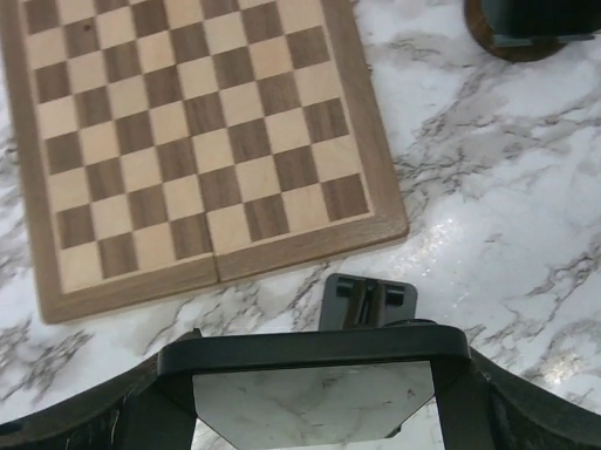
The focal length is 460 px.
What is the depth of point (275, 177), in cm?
34.1
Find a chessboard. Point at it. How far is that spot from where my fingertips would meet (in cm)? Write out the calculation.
Where the fingertips would meet: at (320, 344), depth ≈ 14.9 cm
Chessboard: at (202, 137), depth ≈ 35.0 cm
Ahead = object depth − fingertip depth = 35.0 − 14.9 = 20.1 cm
Right of the fingertips ≈ -9.9 cm
Down from the fingertips ≈ -13.1 cm
Distance = √(ahead² + right² + down²) = √(20.1² + (-9.9)² + (-13.1)²) = 26.0 cm
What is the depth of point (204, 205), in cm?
34.4
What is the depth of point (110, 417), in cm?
8.8
